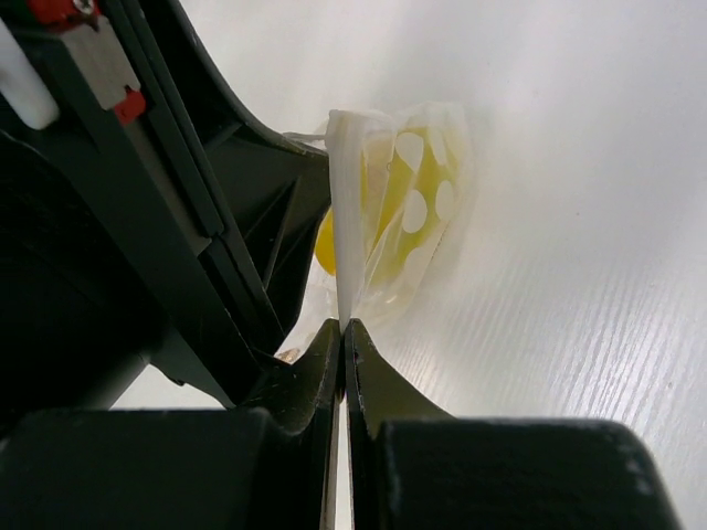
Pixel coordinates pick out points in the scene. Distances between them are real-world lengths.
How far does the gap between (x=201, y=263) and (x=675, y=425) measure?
244 millimetres

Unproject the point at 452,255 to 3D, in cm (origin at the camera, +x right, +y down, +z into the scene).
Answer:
(5.7, -0.8, 25.1)

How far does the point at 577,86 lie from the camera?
231mm

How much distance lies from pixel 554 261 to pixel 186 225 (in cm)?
20.9

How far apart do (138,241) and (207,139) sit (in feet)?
0.113

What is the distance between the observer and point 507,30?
0.243 m

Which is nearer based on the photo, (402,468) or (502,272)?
(402,468)

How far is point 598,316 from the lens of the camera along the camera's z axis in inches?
8.91

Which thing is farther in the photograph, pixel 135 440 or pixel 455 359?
pixel 455 359

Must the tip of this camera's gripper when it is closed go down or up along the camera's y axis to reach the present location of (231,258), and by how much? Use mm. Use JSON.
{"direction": "up", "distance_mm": 22}

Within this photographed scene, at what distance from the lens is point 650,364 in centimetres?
21.9

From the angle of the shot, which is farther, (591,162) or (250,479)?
(591,162)

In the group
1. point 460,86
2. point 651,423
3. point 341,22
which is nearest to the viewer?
point 651,423

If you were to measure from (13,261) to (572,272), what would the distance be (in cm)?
23.7

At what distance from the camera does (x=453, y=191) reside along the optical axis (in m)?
0.248

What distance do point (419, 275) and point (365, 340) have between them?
0.133 metres

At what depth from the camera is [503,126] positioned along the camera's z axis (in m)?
0.243

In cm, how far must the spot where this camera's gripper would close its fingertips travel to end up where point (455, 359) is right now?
12.3

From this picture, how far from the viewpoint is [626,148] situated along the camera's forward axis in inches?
8.80

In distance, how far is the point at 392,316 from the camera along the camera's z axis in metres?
0.259

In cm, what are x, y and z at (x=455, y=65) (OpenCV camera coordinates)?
(6.0, -11.9, 25.2)

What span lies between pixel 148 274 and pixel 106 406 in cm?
3.2

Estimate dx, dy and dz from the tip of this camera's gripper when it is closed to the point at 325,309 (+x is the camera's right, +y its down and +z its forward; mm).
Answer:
(-14, 6, 125)

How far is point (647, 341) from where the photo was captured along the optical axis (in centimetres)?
21.9

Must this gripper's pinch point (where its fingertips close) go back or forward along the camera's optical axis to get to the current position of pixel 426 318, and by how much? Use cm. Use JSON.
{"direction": "forward", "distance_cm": 10.6}

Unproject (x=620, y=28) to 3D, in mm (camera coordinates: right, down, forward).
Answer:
(141, -127, 225)

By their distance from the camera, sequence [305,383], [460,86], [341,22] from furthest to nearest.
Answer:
[341,22] → [460,86] → [305,383]
